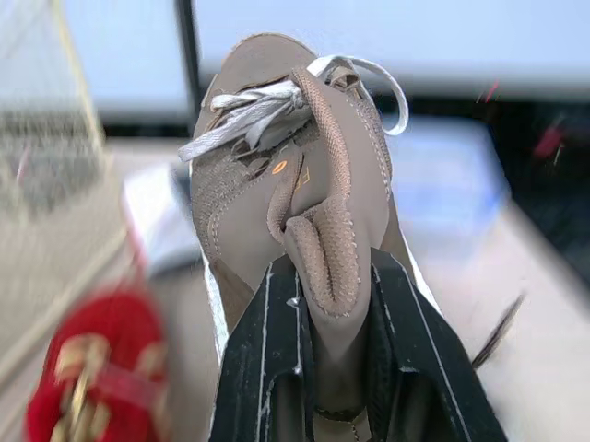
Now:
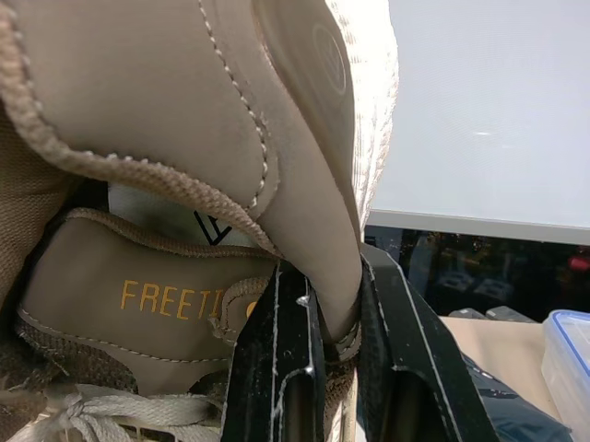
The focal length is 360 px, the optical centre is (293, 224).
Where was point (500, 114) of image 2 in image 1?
out of view
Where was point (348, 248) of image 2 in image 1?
moved
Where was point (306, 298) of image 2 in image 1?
on the gripper
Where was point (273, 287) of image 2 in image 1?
on the gripper
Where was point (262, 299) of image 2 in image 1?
on the gripper
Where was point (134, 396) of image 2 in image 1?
out of view
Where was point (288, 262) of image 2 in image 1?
on the gripper
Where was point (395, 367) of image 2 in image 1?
on the gripper
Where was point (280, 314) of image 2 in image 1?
on the gripper
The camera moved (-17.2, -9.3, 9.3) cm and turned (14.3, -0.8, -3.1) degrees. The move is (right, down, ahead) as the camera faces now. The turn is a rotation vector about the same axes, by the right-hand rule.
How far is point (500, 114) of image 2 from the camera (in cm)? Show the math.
Same point in image 1: out of view, so can't triangulate
Depth by eye ≈ 48.7 cm
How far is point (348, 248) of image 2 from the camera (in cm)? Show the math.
Same point in image 1: it moved, so can't triangulate
Depth by eye ≈ 7.2 cm
